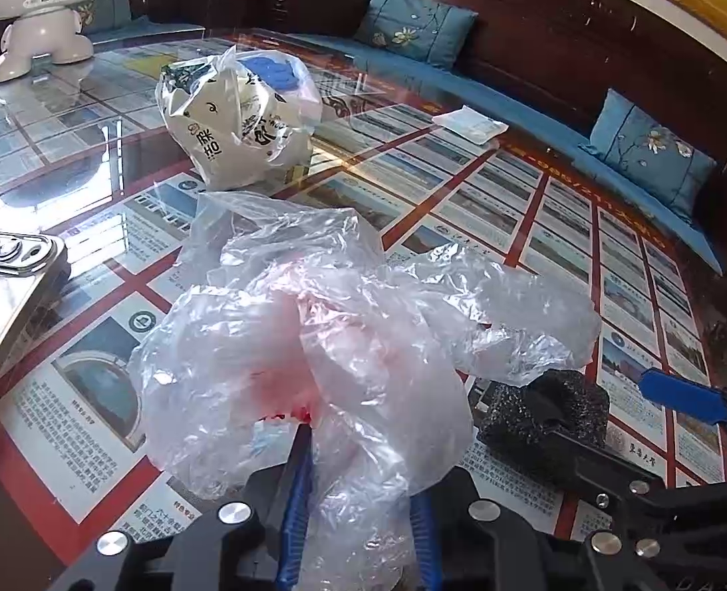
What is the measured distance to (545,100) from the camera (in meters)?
1.45

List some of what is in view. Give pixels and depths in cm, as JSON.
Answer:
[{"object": "carved wooden bench", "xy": [590, 57], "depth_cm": 125.6}]

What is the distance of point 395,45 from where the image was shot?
1.55 metres

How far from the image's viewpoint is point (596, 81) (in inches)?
50.52

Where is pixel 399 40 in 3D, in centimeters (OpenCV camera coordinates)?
(15.8, -112.0, 153.9)

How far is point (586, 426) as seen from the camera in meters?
0.18

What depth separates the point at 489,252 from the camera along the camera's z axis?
0.31 metres

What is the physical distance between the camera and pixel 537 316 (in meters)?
0.11

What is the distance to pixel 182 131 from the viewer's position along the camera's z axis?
0.25 meters

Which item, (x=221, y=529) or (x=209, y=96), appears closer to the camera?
(x=221, y=529)

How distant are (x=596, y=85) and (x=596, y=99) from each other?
6.0 cm

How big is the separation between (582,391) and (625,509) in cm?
11.1

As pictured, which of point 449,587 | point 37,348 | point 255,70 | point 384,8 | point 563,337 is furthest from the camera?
point 384,8

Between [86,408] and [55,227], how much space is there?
5.62 inches

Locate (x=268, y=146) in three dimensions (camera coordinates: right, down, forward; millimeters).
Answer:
(-67, -107, 273)

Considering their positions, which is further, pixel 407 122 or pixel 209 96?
pixel 407 122

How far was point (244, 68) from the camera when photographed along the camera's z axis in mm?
324
